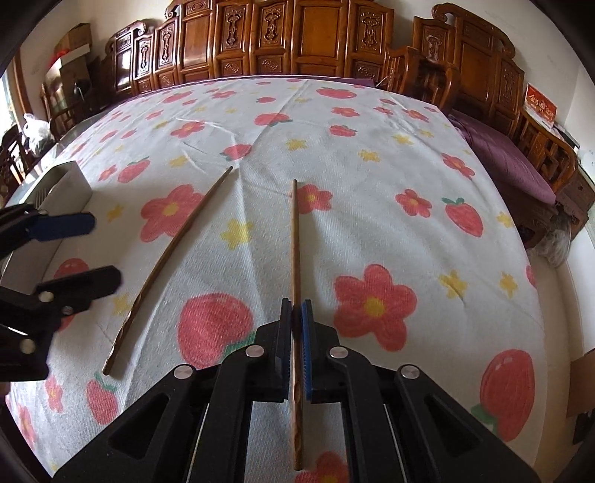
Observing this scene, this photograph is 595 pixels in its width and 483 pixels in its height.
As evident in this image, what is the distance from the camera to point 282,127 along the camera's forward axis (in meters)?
0.27

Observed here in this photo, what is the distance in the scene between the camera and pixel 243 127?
267 mm

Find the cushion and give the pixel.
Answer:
[510,164]

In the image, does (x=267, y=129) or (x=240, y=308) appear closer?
(x=240, y=308)

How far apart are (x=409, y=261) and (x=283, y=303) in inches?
3.79

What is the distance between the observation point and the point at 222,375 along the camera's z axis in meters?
0.07

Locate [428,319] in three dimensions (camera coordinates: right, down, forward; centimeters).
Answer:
(8.5, 4.4, 12.5)

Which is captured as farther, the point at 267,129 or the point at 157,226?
the point at 267,129

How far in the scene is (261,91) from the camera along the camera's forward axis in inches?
14.76

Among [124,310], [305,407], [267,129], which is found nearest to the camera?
[305,407]

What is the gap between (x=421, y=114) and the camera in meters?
0.34

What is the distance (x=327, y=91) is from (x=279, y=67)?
81.7cm

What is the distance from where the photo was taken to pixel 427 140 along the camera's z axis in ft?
0.88

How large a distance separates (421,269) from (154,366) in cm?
19.0

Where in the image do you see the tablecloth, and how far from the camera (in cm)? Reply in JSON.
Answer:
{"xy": [372, 223], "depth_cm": 17.0}

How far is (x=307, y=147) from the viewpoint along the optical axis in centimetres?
23.3

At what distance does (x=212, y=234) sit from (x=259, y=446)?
0.14 meters

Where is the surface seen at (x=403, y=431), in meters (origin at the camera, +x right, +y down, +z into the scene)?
(0.033, 0.056, 0.048)

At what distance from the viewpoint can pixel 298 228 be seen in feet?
0.55
